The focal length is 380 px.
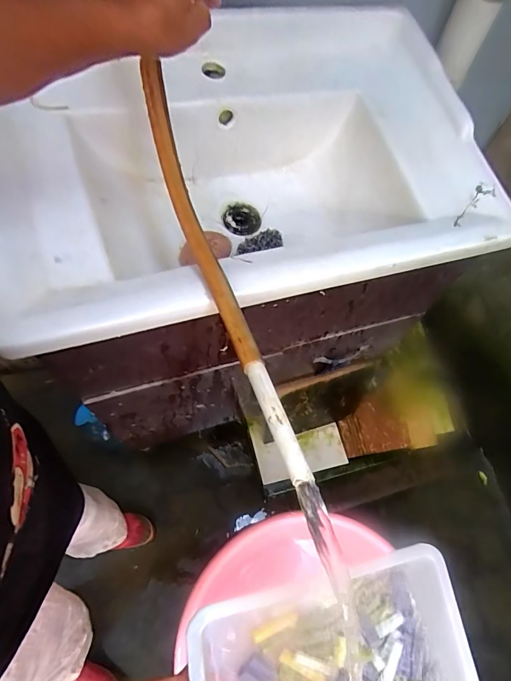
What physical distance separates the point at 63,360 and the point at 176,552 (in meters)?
0.69

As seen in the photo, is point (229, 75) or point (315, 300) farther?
point (229, 75)

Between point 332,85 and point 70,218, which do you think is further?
point 332,85

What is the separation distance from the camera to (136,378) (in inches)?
24.72

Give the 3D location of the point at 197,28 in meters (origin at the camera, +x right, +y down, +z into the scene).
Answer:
(-0.051, -0.284, 0.427)

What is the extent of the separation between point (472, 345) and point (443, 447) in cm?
37.0

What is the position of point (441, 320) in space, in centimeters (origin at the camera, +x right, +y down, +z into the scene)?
(68.0, -5.4, 139.1)

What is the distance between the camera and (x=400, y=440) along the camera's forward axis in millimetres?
1199

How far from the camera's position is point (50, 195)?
1.655 ft

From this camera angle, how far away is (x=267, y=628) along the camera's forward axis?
0.41 m

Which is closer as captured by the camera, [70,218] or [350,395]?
[70,218]

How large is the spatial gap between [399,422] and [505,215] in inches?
31.04

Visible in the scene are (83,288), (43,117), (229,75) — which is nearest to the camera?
(83,288)

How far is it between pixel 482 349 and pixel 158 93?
1214 mm

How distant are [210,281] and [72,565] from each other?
85.8cm

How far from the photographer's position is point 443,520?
46.29 inches

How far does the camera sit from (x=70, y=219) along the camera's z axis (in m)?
0.50

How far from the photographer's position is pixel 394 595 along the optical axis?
448mm

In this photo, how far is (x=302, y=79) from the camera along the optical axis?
681 millimetres

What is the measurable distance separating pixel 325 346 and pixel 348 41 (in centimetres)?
48.3

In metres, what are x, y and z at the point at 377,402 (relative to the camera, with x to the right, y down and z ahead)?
(0.422, 0.229, 1.280)

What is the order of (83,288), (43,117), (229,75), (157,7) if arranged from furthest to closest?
(229,75) → (43,117) → (83,288) → (157,7)

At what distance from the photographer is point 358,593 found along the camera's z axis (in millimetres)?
439
